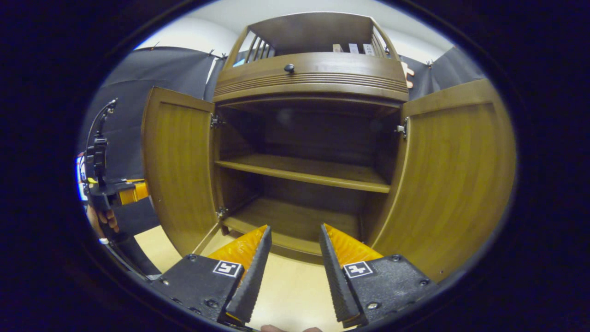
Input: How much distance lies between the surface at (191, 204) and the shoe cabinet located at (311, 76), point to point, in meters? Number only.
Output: 0.50
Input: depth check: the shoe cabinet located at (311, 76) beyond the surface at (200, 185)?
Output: No
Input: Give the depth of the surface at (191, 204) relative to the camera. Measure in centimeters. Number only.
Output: 34
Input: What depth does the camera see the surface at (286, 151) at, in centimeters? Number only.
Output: 63
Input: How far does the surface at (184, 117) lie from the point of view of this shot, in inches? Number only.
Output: 11
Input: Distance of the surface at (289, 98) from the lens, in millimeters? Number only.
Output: 308
